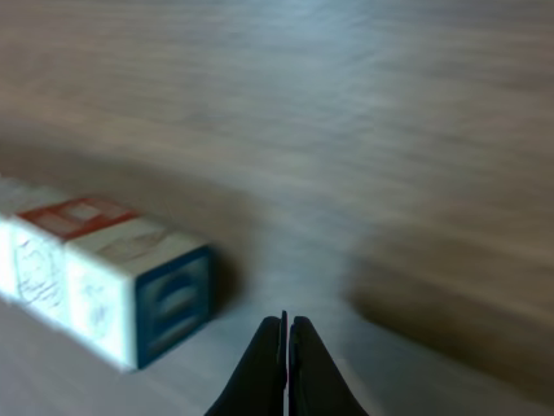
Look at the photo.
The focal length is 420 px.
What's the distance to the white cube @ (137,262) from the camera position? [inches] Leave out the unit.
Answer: 4.4
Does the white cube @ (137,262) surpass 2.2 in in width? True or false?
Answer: False
